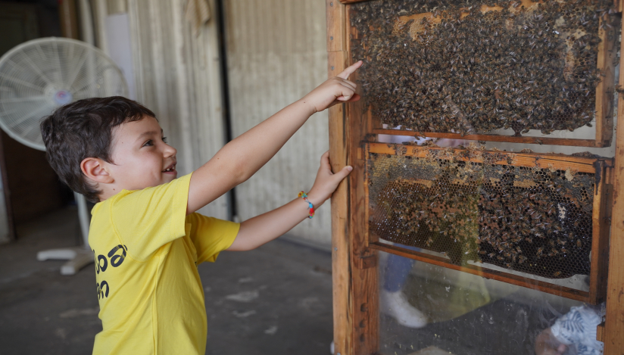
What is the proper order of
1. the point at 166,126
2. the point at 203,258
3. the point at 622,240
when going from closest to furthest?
the point at 622,240, the point at 203,258, the point at 166,126

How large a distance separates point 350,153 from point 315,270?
8.34ft

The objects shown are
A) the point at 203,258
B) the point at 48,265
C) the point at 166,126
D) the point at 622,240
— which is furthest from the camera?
the point at 166,126

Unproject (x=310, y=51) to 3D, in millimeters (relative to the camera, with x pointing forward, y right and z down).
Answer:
(4004, -16, -1053)

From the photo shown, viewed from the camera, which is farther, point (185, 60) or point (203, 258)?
point (185, 60)

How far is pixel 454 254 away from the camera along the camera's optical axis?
4.38 feet

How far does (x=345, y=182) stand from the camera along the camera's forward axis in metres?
1.48

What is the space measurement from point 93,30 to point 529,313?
5.83 meters

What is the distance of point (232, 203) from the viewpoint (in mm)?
5066

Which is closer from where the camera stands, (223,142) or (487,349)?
(487,349)

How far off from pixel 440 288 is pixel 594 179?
0.54 m

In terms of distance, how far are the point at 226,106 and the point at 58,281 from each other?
2216mm

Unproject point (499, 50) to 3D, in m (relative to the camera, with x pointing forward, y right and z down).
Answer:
(1.16, 0.46, -0.31)

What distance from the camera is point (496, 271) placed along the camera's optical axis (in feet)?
4.12

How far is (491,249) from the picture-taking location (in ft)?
4.17

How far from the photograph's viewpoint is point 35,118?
379 cm

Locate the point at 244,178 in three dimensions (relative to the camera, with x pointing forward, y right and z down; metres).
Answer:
(1.20, -0.17, 0.00)

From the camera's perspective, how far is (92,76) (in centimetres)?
394

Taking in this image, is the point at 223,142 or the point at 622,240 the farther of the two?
the point at 223,142

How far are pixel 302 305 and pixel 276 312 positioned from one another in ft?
0.66

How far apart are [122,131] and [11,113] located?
298cm

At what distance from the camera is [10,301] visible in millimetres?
3484

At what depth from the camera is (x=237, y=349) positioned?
2.71 meters
